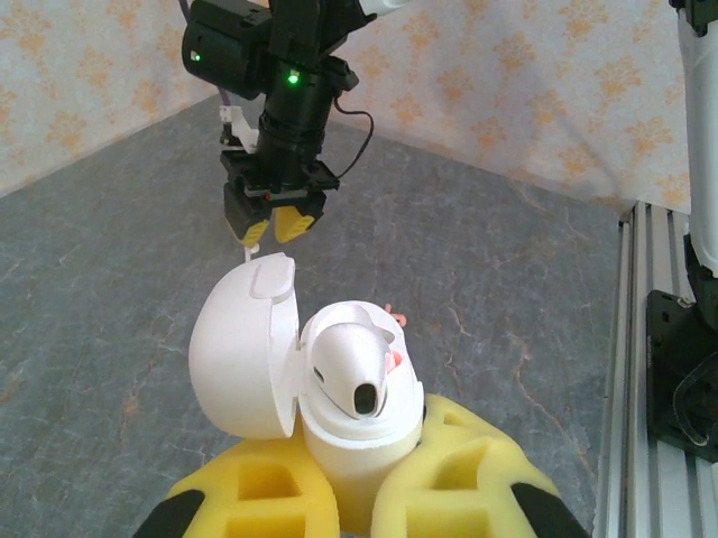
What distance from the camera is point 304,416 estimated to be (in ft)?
0.227

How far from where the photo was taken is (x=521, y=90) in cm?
65.0

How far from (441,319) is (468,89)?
1.359ft

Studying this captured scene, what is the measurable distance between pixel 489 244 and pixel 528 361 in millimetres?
175

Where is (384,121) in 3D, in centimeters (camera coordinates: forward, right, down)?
(78.0, 5.4, -26.3)

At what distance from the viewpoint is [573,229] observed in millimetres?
597

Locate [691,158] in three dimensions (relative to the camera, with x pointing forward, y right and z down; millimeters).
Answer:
(309, 239, -79)

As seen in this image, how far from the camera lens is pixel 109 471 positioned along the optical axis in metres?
0.320

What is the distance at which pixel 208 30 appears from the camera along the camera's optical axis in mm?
350

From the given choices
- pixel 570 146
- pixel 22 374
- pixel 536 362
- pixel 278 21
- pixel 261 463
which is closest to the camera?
pixel 261 463

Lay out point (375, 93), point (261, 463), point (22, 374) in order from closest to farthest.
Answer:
1. point (261, 463)
2. point (22, 374)
3. point (375, 93)

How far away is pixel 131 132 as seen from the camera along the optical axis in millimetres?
676

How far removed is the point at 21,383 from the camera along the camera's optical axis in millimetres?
362

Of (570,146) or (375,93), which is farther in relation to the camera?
(375,93)

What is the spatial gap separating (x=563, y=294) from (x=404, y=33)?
1.518 feet

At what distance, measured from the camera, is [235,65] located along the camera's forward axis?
35.5 centimetres

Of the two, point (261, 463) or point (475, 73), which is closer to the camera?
point (261, 463)

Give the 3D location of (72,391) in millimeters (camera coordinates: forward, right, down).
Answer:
(361, -232, 101)

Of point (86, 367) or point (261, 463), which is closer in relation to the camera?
point (261, 463)

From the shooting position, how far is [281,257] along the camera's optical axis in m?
0.089

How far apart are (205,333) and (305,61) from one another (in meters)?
0.308

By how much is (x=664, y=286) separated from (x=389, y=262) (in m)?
0.334

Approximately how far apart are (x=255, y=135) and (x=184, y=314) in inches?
7.54
